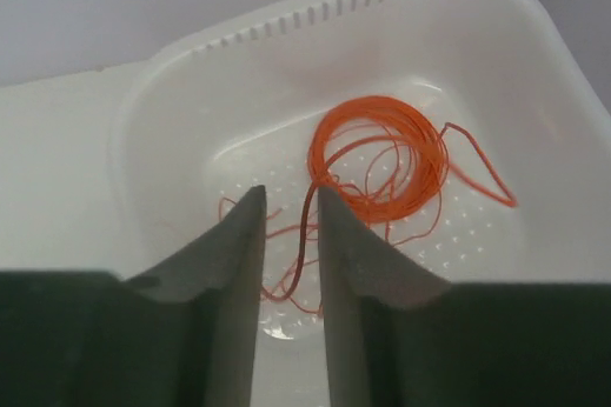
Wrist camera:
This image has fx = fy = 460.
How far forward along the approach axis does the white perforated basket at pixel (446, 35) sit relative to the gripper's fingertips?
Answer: Around 27.0 centimeters
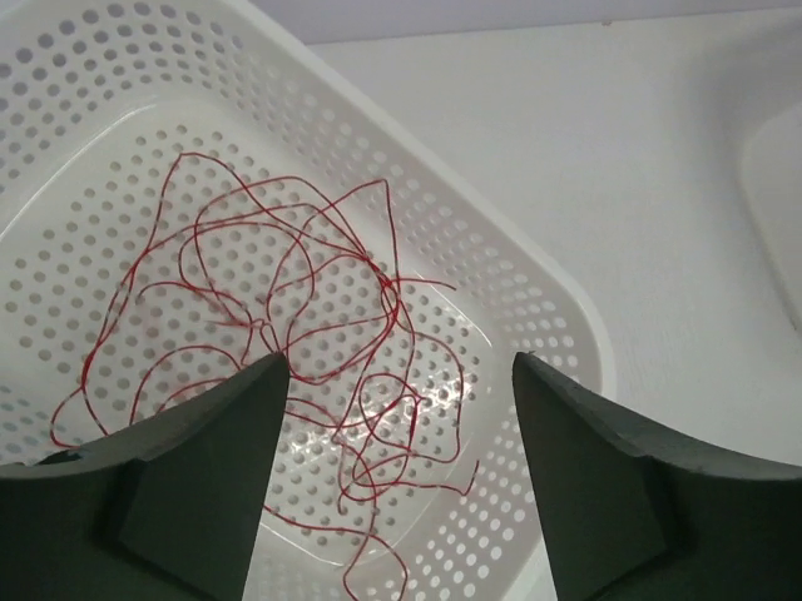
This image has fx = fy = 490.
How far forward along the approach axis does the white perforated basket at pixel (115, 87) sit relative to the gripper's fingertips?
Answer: Around 18.8 centimeters
